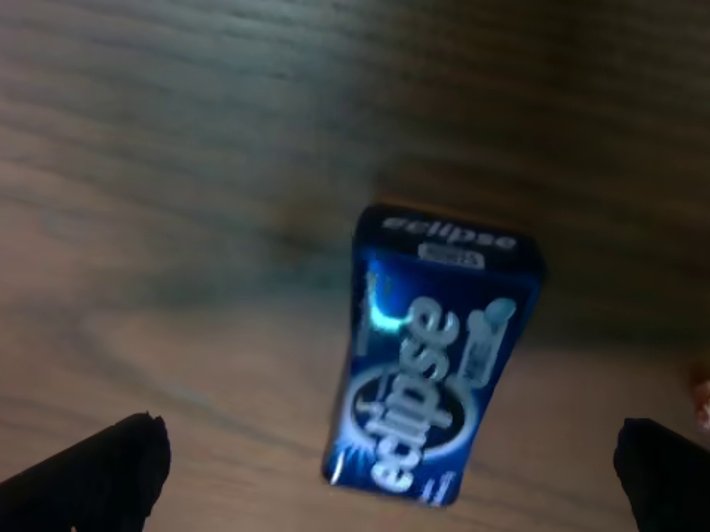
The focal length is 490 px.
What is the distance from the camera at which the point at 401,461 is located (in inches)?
4.60

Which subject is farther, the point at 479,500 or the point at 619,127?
the point at 479,500

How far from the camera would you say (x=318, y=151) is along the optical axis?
109 mm

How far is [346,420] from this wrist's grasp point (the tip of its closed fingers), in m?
0.02

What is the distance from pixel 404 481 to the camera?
0.12 meters

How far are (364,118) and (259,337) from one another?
0.221ft

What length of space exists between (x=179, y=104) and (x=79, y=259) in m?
0.05

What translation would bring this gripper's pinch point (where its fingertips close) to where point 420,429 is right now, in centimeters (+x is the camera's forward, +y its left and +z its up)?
(1.3, -0.6, -0.7)

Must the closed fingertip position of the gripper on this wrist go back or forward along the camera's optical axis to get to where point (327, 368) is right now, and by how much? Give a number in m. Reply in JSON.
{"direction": "forward", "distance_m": 0.040}

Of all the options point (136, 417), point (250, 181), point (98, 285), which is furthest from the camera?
point (98, 285)

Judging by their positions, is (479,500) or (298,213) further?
(479,500)

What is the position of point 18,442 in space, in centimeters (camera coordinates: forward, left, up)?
(17.6, 11.6, -6.1)

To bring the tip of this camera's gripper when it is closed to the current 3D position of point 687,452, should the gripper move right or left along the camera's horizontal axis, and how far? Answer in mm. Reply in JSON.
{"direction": "right", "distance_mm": 46}

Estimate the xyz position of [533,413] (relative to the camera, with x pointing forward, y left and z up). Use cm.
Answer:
(13.4, -5.1, -4.2)

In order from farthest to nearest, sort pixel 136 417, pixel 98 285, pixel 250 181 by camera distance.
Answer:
pixel 98 285
pixel 250 181
pixel 136 417

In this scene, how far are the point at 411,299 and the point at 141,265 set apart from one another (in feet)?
0.25

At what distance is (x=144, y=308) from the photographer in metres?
0.14

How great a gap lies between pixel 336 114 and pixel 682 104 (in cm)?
7.1

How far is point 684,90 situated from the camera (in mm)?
91

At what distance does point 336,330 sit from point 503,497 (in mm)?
81

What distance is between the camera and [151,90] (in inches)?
4.31

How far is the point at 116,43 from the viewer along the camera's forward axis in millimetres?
106

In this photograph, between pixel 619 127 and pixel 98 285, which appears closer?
pixel 619 127

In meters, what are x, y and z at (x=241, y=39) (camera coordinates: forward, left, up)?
(0.101, 0.023, 0.046)

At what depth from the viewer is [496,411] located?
136mm

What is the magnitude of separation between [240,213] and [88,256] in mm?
46

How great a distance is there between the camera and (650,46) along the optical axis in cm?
8.9
